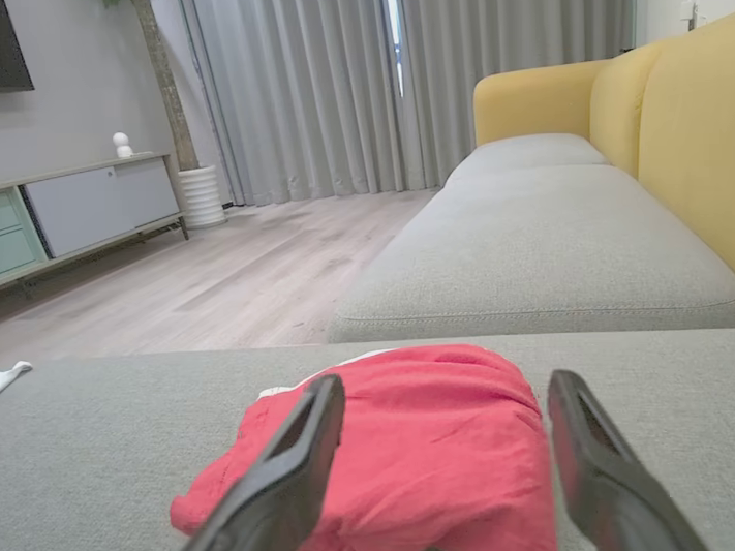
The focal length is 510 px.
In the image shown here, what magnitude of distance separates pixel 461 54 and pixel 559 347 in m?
3.462

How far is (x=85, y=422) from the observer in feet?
1.355

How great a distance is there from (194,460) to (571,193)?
932 mm

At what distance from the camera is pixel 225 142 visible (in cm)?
416.0

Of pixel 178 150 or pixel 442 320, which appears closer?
pixel 442 320

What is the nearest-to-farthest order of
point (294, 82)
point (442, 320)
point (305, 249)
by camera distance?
1. point (442, 320)
2. point (305, 249)
3. point (294, 82)

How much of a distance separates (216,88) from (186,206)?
3.681ft

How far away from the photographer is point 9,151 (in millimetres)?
2682

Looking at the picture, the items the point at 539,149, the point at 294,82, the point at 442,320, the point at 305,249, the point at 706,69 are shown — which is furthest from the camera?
the point at 294,82

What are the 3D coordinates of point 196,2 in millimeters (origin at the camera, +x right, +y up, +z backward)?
(-1140, 1843, -3909)

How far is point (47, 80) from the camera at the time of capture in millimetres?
2905

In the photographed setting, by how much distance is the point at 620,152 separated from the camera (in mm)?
1572

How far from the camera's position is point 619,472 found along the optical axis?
7.1 centimetres

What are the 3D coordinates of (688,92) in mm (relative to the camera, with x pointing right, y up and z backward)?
(616, 355, -951)

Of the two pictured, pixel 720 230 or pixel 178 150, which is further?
pixel 178 150

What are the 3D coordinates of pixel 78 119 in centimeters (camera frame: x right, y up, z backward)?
(-152.6, 81.5, -305.1)

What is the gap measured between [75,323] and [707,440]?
2.160 meters

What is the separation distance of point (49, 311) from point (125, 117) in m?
1.558

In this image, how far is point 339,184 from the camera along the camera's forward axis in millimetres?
4011

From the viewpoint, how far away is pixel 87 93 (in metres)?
3.121

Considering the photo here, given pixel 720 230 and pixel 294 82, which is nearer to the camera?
pixel 720 230

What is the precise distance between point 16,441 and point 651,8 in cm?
315.3

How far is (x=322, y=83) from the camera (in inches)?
150.64
